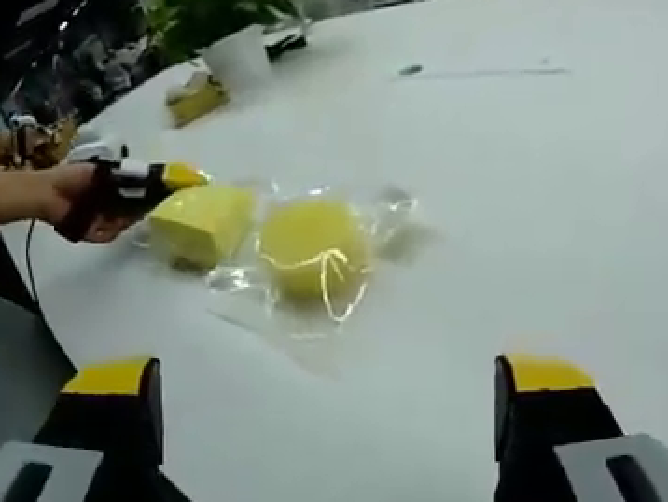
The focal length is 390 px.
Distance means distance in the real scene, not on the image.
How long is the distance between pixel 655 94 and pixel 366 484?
46.5 cm

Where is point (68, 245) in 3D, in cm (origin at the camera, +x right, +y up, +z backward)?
(-43.3, -0.7, -54.3)

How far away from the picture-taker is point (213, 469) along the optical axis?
21.3cm

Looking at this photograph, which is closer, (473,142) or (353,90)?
(473,142)

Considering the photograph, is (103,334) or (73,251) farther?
(73,251)

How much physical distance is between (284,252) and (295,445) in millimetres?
137

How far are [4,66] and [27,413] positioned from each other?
6.35 meters

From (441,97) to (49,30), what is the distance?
608.8 centimetres

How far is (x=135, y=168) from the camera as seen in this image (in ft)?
1.26

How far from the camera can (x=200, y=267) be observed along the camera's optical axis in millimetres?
375

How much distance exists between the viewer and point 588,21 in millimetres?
501

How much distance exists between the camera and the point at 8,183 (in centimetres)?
31.1

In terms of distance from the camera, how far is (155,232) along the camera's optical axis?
374 mm

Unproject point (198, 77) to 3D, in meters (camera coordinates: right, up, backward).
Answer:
(-0.299, 0.374, -0.770)

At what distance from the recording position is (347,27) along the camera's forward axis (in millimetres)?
968

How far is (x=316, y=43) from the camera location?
0.94 meters

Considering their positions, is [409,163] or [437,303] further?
[409,163]

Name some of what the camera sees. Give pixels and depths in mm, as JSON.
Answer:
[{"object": "rounder block", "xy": [310, 249], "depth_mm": 278}, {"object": "potted plant", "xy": [224, 25], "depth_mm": 718}, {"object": "squarish block", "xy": [198, 224], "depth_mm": 349}, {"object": "round white table", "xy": [622, 178], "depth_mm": 257}]
